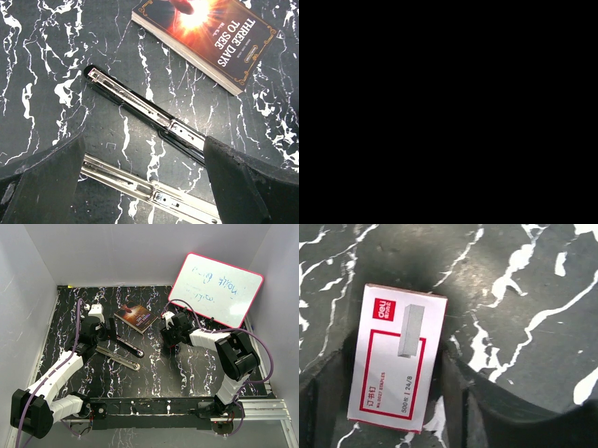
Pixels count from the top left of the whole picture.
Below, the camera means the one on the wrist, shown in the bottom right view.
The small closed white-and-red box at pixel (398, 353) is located 0.009 m from the end effector's fingertips.
